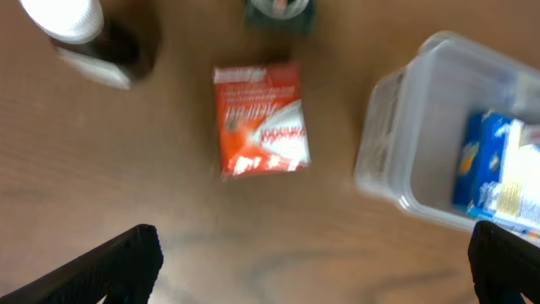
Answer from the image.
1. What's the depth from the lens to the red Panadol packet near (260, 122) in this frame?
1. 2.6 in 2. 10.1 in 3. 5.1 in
2.
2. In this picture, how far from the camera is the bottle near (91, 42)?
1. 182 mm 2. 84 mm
1.
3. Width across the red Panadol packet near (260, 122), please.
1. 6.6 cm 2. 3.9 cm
1.
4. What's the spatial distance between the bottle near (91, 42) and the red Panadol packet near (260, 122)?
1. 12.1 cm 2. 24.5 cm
1.
